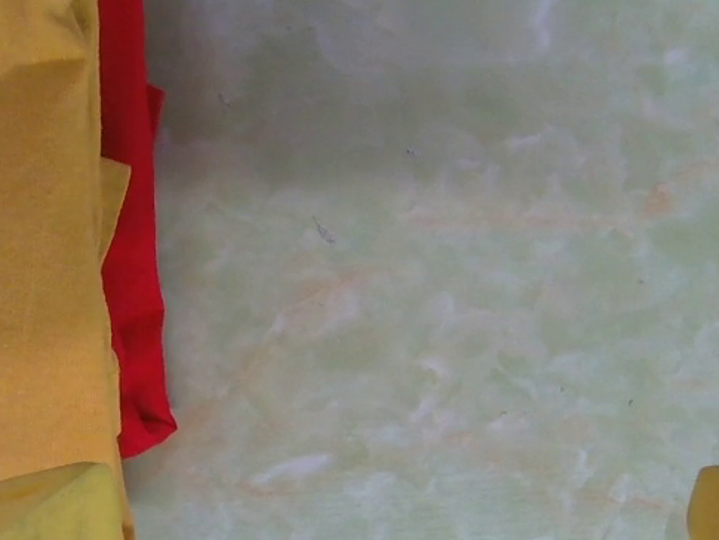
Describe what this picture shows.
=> Folded yellow-orange and red fabric lies along the left side of a pale green marbled surface, with yellowish shapes poking in at the bottom corners.
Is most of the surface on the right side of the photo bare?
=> Yes, mostly bare
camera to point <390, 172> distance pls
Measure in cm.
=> 22.1 centimetres
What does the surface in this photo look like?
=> Pale green, marble-patterned surface
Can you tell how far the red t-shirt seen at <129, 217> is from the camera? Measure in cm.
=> 18.1 centimetres
